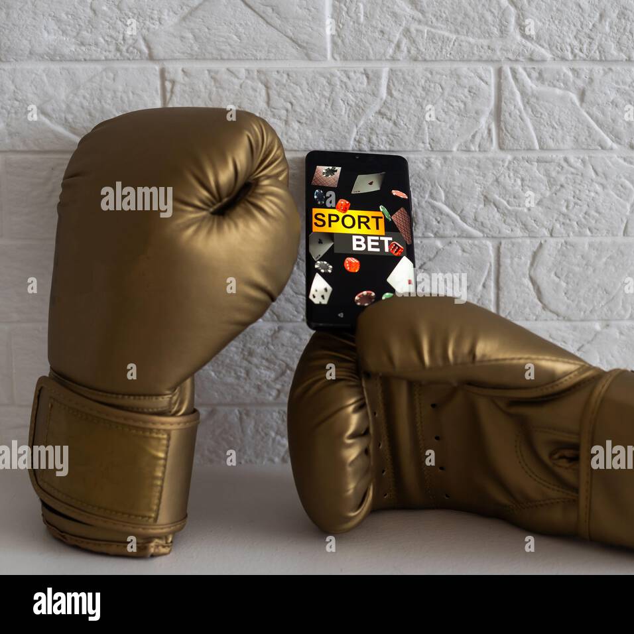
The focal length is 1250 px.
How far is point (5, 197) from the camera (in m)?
1.107
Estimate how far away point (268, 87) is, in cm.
109.9
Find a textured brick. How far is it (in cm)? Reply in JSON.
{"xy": [352, 105], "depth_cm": 110.5}
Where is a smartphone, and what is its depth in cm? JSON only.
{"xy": [355, 234], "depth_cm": 107.1}
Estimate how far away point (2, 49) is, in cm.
108.7
